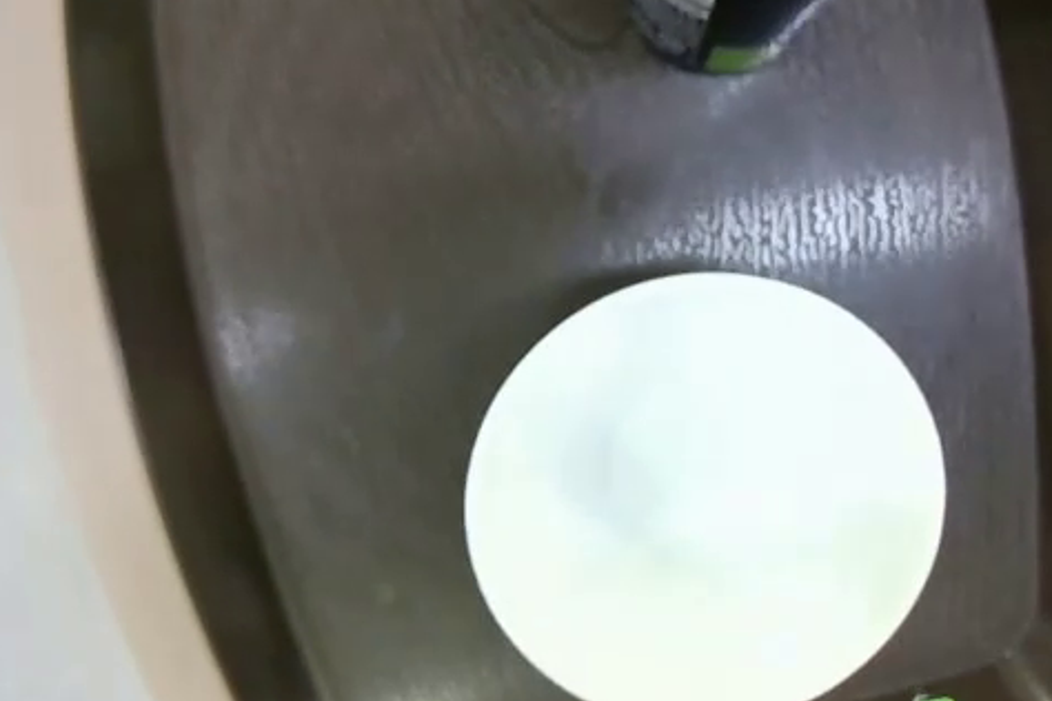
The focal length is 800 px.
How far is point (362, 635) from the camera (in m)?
0.24
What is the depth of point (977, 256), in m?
0.22
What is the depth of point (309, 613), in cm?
23.8
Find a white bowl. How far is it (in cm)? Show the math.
Position in the image: (706, 473)
Endpoints: (467, 500), (944, 500)
Apparent size = 944 - 467 = 477 px
Physical size ~ 10.8 cm
Depth = focal length * physical size / apparent size = 800 * 10.8 / 477 = 18.1 cm
